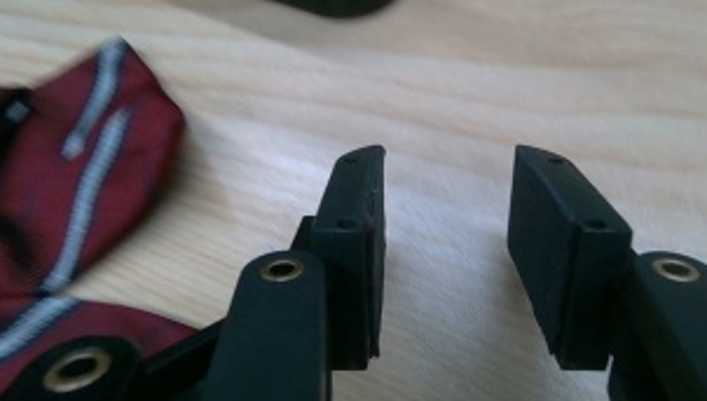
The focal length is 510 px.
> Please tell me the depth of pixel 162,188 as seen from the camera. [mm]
Roughly 132 millimeters.
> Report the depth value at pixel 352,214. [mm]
It's about 75 millimeters away.
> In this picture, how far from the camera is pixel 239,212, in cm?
Pixel 239,212 sits about 12.6 centimeters away.
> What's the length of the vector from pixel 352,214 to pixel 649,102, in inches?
About 3.8 inches apart.
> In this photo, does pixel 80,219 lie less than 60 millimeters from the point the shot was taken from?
No.
